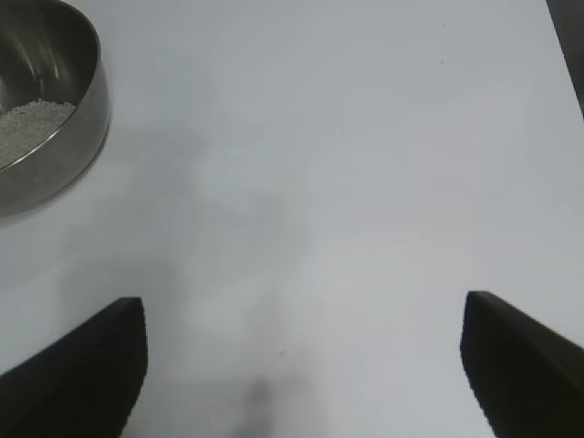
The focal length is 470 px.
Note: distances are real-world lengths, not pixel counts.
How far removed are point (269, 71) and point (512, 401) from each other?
398 mm

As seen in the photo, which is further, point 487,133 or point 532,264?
point 487,133

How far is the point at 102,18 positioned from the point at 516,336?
20.47 inches

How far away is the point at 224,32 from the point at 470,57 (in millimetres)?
245

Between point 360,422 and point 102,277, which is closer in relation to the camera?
point 360,422

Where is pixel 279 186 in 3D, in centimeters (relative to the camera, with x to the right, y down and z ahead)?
(-1.3, -1.8, 38.3)

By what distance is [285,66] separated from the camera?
45.4 centimetres

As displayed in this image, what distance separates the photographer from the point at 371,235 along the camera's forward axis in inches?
14.14

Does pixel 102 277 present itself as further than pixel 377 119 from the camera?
No

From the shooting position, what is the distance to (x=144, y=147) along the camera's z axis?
40.5cm

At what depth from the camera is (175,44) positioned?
18.57 inches

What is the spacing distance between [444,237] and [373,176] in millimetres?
75

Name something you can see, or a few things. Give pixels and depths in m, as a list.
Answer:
- container (54,137): 0.311 m

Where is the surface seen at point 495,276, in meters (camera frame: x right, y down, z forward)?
(0.145, 0.049, 0.340)

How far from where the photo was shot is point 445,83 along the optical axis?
17.28 inches

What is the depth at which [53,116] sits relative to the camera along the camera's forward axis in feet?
1.39

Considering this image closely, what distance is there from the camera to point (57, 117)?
0.42m

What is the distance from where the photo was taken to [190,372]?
1.008 feet
